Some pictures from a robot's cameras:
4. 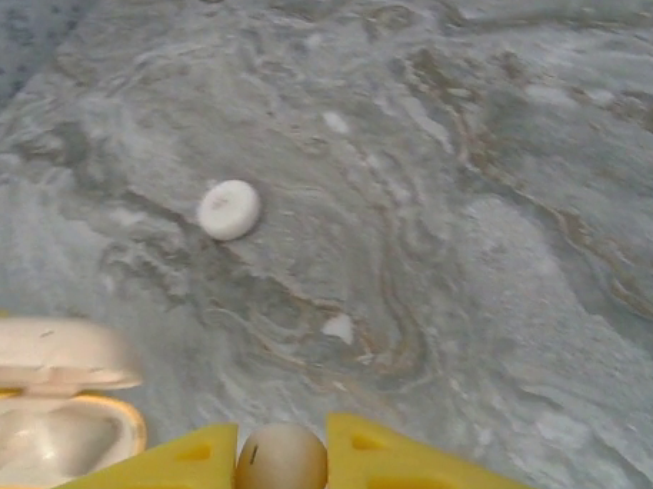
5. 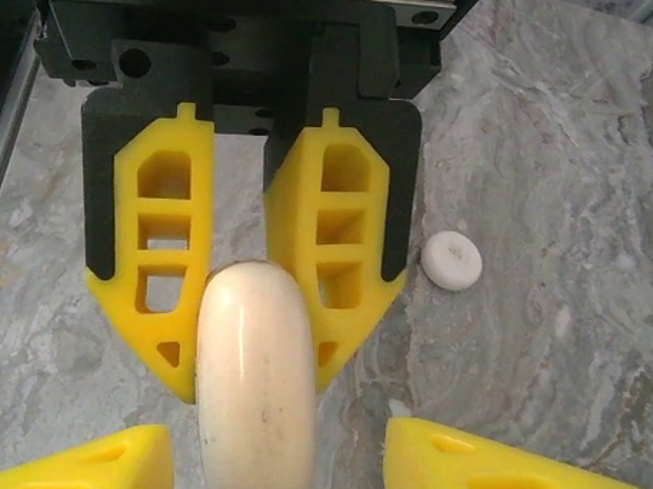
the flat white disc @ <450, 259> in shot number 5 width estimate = 5.0 cm.
